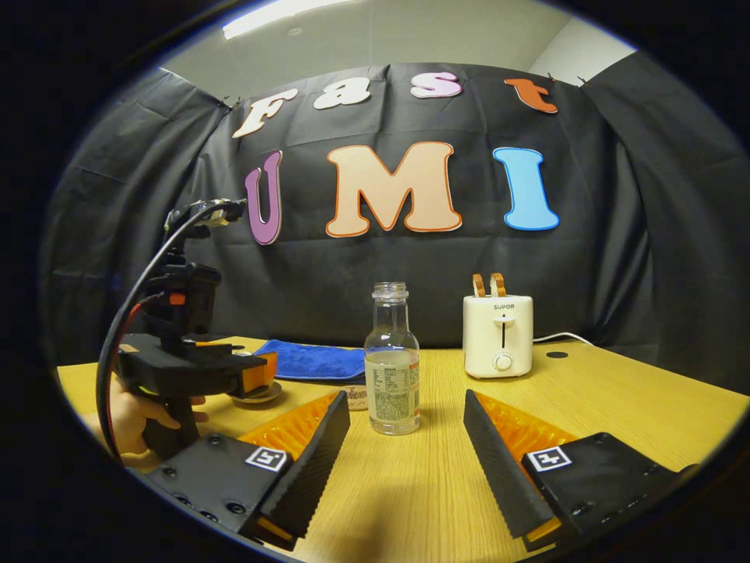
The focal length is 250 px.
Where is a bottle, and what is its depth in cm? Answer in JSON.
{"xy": [391, 342], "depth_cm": 25.7}
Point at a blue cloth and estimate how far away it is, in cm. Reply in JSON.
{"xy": [308, 362], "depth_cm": 45.5}
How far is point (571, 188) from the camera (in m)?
0.601
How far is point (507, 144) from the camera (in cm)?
61.6
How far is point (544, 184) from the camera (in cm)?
61.2
